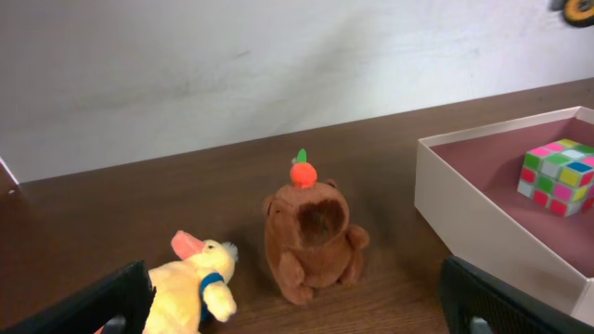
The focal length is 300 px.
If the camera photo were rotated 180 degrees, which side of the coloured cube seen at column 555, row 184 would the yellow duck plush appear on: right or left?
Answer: Right
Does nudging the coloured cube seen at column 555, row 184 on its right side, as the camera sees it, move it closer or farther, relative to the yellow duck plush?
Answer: Closer
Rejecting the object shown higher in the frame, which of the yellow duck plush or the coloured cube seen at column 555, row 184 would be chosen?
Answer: The yellow duck plush
